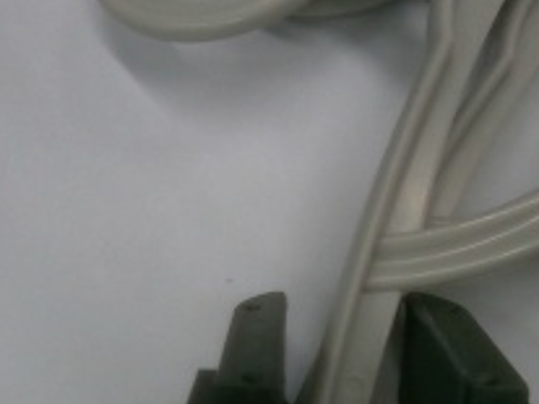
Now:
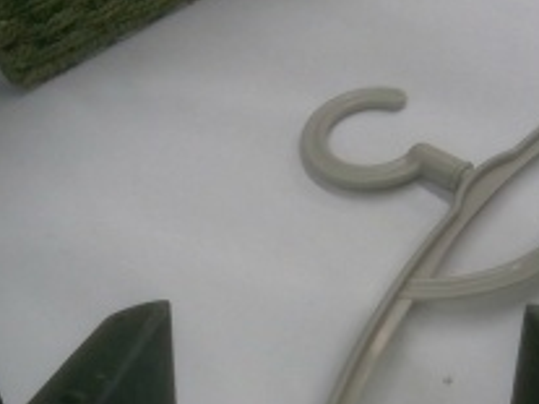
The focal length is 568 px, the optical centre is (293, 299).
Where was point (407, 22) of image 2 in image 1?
out of view
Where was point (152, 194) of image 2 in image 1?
out of view
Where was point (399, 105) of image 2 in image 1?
out of view
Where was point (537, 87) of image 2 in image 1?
out of view
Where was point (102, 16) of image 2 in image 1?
out of view
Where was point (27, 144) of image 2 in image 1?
out of view
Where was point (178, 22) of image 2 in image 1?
out of view
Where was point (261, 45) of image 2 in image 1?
out of view
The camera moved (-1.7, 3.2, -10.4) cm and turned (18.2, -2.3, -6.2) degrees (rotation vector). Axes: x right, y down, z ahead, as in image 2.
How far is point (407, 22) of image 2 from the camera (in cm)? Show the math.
Match in image 1: out of view, so can't triangulate
Estimated depth ≈ 30.1 cm
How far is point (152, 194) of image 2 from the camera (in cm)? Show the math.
Match in image 1: out of view, so can't triangulate
Estimated depth ≈ 26.3 cm
